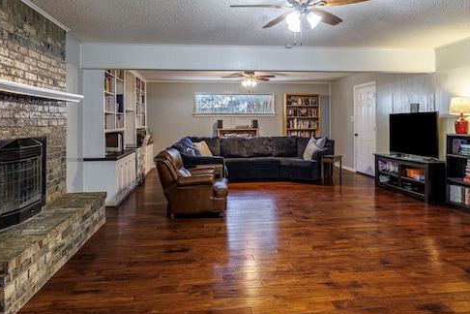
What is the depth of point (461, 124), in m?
4.539
